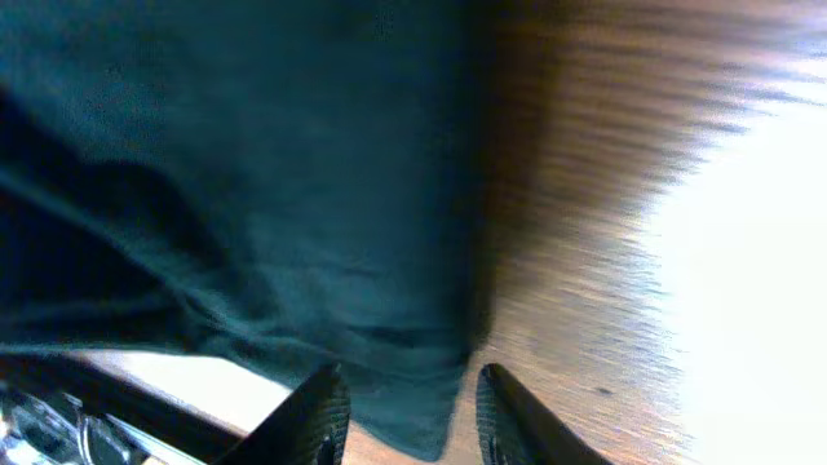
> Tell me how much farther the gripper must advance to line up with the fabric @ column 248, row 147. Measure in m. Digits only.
0.008
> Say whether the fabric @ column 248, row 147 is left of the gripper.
yes
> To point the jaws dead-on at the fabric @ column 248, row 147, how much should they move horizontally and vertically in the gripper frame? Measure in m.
0.031 to the left and 0.052 up
